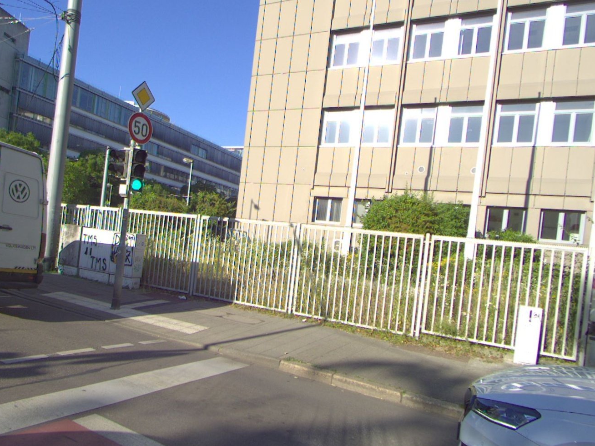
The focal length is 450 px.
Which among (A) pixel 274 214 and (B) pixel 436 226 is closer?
(B) pixel 436 226

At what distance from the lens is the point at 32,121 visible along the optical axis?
55.6 metres

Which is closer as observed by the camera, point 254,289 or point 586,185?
point 254,289

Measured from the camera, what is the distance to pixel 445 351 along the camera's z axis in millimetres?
8140

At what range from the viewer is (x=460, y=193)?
983 inches

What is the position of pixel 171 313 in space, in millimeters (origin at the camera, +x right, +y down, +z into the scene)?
(-2485, 1727, 8571)

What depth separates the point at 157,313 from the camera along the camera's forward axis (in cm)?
845

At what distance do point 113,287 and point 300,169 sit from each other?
62.8ft

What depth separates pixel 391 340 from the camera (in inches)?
332

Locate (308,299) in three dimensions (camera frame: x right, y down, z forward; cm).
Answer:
(22, 158, 966)

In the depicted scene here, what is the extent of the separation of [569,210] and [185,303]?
20.8m

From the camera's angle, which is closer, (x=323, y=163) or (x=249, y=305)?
(x=249, y=305)

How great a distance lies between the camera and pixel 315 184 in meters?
28.1

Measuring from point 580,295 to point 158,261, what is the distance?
908 cm

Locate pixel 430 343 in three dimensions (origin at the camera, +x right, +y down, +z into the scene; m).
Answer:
(2.40, 2.14, 8.46)

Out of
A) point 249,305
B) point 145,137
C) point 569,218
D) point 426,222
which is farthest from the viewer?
point 569,218

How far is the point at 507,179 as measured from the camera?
2424 centimetres

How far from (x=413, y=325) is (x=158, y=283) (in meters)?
6.29

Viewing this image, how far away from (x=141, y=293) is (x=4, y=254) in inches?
167

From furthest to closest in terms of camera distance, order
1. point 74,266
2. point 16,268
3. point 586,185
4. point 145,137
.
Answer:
point 586,185
point 74,266
point 145,137
point 16,268

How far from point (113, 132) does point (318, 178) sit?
5186cm

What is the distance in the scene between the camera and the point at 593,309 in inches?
328

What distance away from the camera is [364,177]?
26.9 meters
